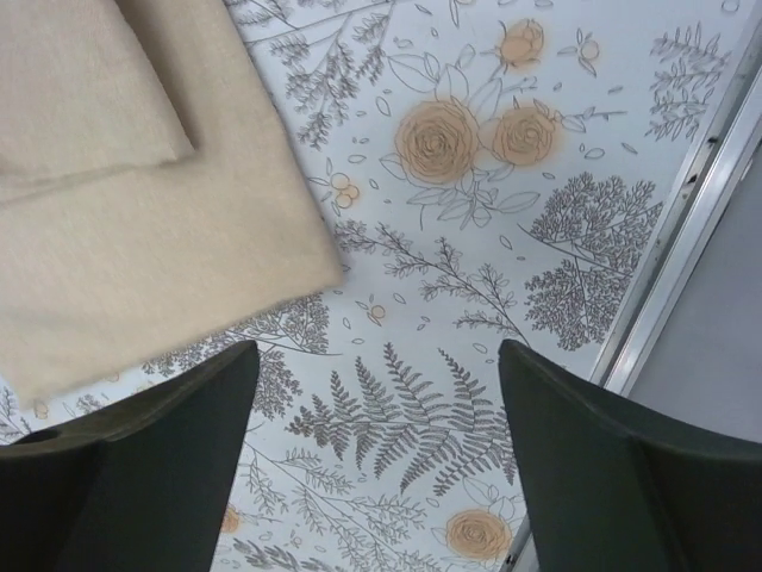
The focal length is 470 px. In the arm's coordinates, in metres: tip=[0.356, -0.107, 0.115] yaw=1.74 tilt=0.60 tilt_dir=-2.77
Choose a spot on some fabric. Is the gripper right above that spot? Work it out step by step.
Fabric: at (86, 107)
Spot straight below the gripper: (406, 272)
Gap right in the picture ≈ -0.171 m
Gap up in the picture ≈ 0.086 m
Picture right, in the arm's axes = (cos(yaw), sin(yaw)) = (cos(1.74), sin(1.74)) = (-0.168, 0.986)
Picture up, in the arm's axes = (-sin(yaw), cos(yaw)) = (-0.986, -0.168)
Move = gap right × picture right + gap up × picture up = -0.171 × (-0.168, 0.986) + 0.086 × (-0.986, -0.168) = (-0.056, -0.183) m
Goal = tip + move = (0.356, -0.107) + (-0.056, -0.183) = (0.300, -0.290) m
Length of the move = √((-0.056)² + (-0.183)²) = 0.191 m
Lined up (within 0.02 m)? 0.191 ≥ 0.02, so no
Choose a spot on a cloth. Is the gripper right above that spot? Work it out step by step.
Cloth: at (127, 265)
Spot straight below the gripper: (406, 272)
Gap right in the picture ≈ -0.162 m
Gap up in the picture ≈ -0.001 m
Picture right, in the arm's axes = (cos(yaw), sin(yaw)) = (cos(1.74), sin(1.74)) = (-0.168, 0.986)
Picture up, in the arm's axes = (-sin(yaw), cos(yaw)) = (-0.986, -0.168)
Move = gap right × picture right + gap up × picture up = -0.162 × (-0.168, 0.986) + (-0.001) × (-0.986, -0.168) = (0.028, -0.160) m
Goal = tip + move = (0.356, -0.107) + (0.028, -0.160) = (0.384, -0.267) m
Length of the move = √(0.028² + (-0.160)²) = 0.162 m
Lined up (within 0.02 m)? 0.162 ≥ 0.02, so no
